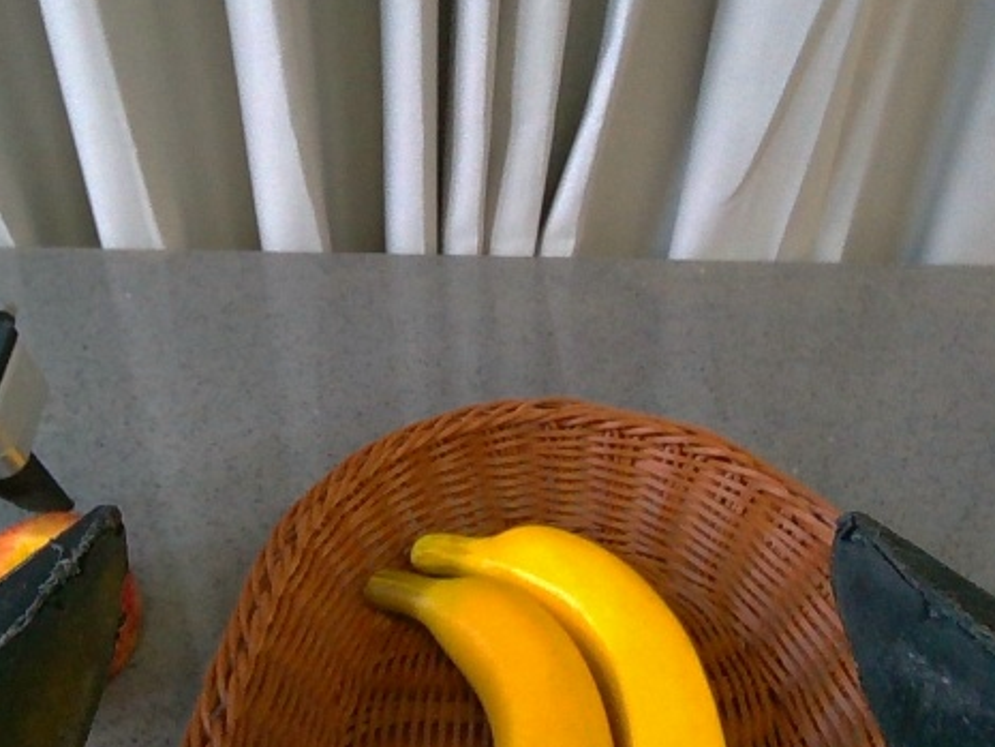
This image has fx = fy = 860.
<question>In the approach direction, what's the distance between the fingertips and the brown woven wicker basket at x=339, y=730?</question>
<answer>About 4.8 in, forward only.</answer>
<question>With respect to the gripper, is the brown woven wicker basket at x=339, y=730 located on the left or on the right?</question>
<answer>My answer: left.</answer>
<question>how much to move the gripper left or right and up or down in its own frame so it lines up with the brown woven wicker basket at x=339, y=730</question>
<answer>It's 1.3 in left and 8.2 in down in the gripper's frame.</answer>
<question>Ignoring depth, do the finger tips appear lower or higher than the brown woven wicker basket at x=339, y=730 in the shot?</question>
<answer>The finger tips are higher in the shot.</answer>
